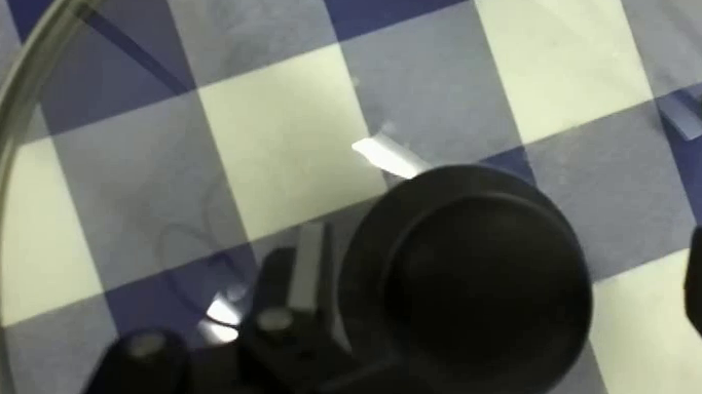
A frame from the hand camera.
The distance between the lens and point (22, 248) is 20.2 cm.
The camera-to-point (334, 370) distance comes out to 10.7 cm.
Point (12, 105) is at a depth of 20.0 cm.
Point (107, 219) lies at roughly 20.3 cm from the camera.
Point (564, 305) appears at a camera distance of 15.7 cm.
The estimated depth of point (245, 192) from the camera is 20.5 cm.
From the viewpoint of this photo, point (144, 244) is 20.4 cm away.
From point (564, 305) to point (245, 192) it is 9.1 cm.
